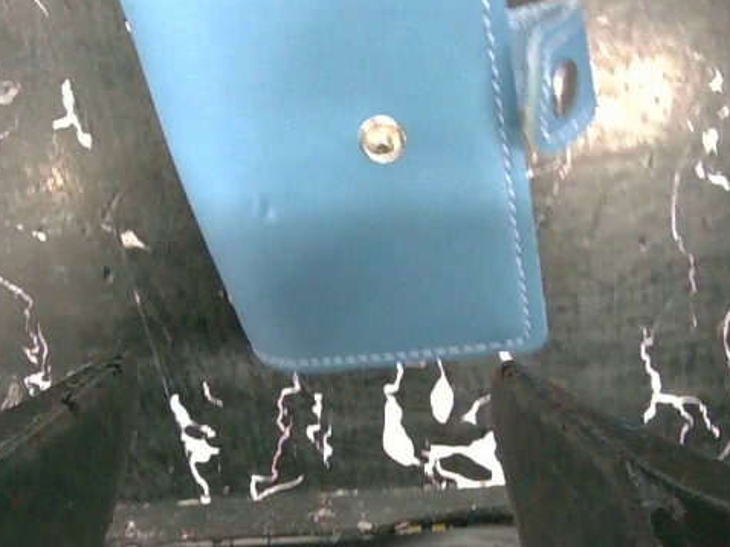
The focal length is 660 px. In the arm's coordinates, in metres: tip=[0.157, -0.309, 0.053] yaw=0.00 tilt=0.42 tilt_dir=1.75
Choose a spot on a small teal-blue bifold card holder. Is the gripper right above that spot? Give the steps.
Small teal-blue bifold card holder: pixel (341, 138)
Going straight down, the gripper lands at: (314, 352)
Error right in the picture ~ 0.006 m
Error up in the picture ~ 0.052 m
Picture right, in the arm's axes = (cos(yaw), sin(yaw)) = (cos(0.00), sin(0.00)) = (1.000, 0.000)
Picture up, in the arm's axes = (-sin(yaw), cos(yaw)) = (0.000, 1.000)
Move = error right * picture right + error up * picture up = 0.006 * (1.000, 0.000) + 0.052 * (0.000, 1.000) = (0.006, 0.052) m
Goal = tip + move = (0.157, -0.309) + (0.006, 0.052) = (0.163, -0.257) m
Distance to move = sqrt(0.006**2 + 0.052**2) = 0.052 m
Lined up (within 0.02 m)? 0.052 >= 0.02, so no
